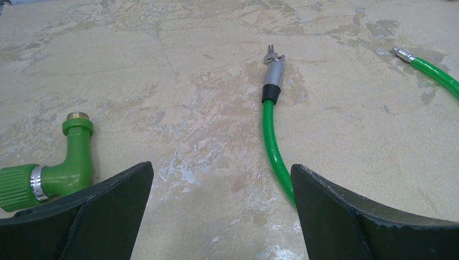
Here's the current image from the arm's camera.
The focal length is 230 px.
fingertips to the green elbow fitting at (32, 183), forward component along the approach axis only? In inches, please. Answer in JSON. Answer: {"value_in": 0.6}
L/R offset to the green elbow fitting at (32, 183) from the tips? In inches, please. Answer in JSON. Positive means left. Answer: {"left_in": 6.3}
